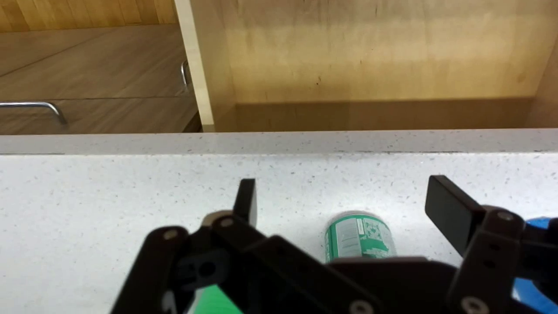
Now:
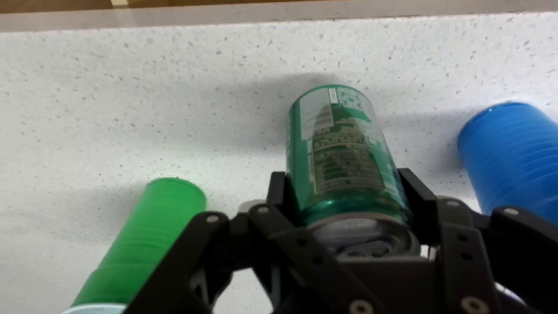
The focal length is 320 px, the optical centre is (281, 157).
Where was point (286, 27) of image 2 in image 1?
[349, 157]
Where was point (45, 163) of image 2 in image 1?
[129, 249]
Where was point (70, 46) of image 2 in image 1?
[176, 165]
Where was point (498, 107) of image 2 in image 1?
[533, 221]
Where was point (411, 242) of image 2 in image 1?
moved
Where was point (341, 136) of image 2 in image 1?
hidden
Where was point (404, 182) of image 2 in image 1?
moved
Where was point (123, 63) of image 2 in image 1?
[215, 177]
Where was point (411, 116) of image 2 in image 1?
hidden
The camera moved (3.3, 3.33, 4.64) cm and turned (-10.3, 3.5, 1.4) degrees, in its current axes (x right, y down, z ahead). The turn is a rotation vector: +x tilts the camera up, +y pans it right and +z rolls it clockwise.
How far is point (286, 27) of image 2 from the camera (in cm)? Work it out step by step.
Match in image 1: (349, 157)
Lens distortion: small
With the camera's turn undone = (349, 157) rotated by (10.3, -3.5, -1.4) degrees = (329, 98)
Parallax in y = 98 - 27 = 71 px
Pixels from centre = 98 - 157 = -59 px
Depth = (focal length * move down - pixels from centre * move ahead) / parallax = (320 * 3.33 - (-59) * 4.64) / 71 = (1065.6 - (-273.76)) / 71 = 1339.36 / 71 = 18.9 cm
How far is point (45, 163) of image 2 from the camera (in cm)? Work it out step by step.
Match in image 1: (129, 249)
Lens distortion: small
With the camera's turn undone = (129, 249) rotated by (10.3, -3.5, -1.4) degrees = (112, 195)
Parallax in x = 112 - 45 = 67 px
Pixels from centre = 112 - 281 = -169 px
Depth = (focal length * move right - pixels from centre * move ahead) / parallax = (320 * 3.3 - (-169) * 4.64) / 67 = (1056 - (-784.16)) / 67 = 1840.16 / 67 = 27.5 cm
